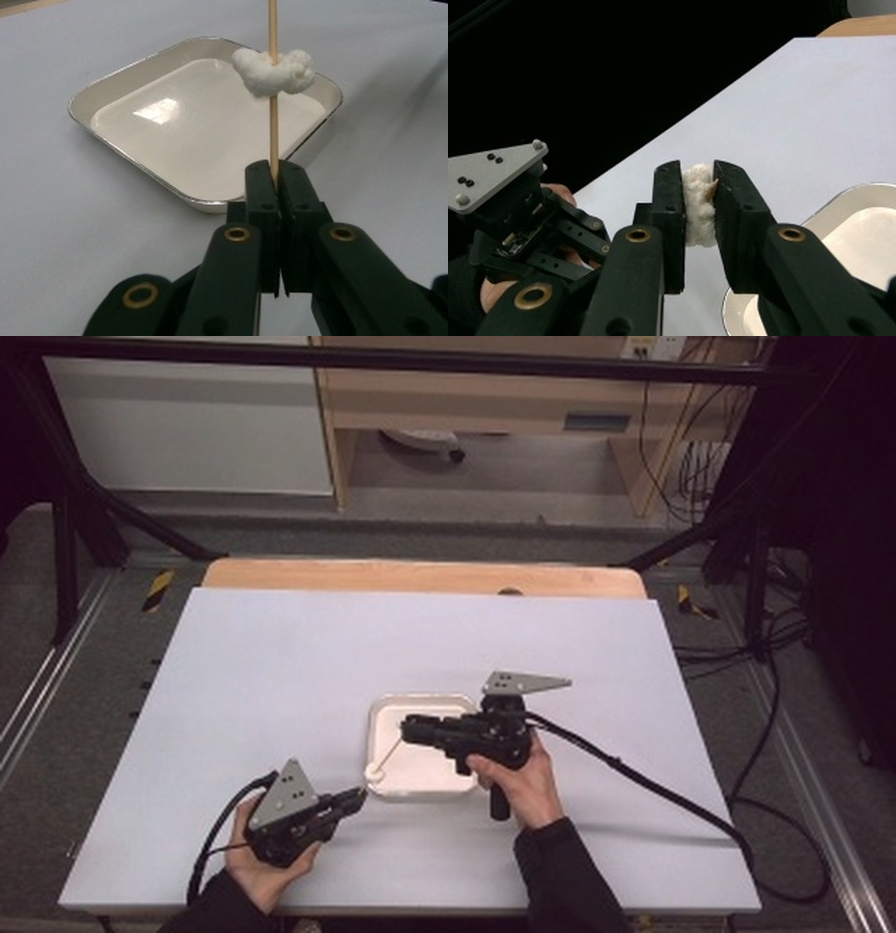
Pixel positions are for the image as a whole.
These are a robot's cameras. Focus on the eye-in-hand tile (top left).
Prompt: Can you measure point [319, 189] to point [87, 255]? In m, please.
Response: 0.129 metres

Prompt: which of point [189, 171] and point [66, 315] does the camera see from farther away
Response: point [189, 171]

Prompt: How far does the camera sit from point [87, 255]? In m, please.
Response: 0.151 metres

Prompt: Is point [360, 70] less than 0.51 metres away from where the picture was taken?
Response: yes

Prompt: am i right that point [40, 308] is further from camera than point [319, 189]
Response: no

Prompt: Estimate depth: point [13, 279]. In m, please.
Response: 0.143 metres

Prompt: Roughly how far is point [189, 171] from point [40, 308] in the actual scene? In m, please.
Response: 0.098 metres

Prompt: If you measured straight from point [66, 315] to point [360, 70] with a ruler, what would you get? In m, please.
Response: 0.286 metres

